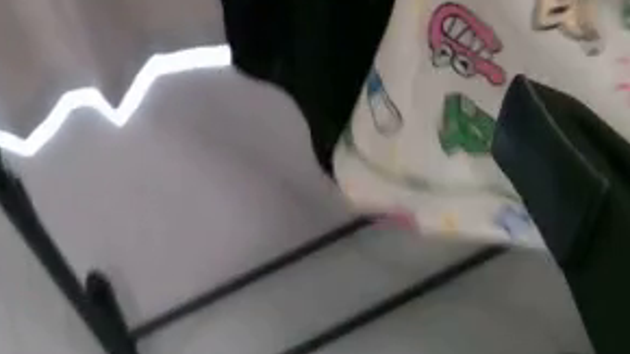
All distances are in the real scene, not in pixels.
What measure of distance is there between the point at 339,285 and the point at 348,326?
0.070 m

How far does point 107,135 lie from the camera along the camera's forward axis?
1.320m

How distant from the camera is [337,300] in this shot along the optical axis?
1.170m

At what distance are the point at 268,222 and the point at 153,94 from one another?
1.207ft

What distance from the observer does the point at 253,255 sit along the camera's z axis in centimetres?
120.8

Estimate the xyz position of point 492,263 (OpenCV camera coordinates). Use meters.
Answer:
(0.273, 0.136, 1.220)

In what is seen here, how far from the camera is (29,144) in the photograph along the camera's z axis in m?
1.299

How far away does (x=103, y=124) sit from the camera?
52.48 inches

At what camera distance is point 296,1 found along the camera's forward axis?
0.690 m

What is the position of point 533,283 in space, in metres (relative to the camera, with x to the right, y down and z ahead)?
(0.330, 0.163, 1.206)

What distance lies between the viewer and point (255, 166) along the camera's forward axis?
1.303m

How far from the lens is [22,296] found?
1139 millimetres

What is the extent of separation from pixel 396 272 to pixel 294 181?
9.32 inches

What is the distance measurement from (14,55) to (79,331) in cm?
52.0

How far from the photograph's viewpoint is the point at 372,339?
113.9 cm

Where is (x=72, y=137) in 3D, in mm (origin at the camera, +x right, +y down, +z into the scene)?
(-469, -74, 1315)
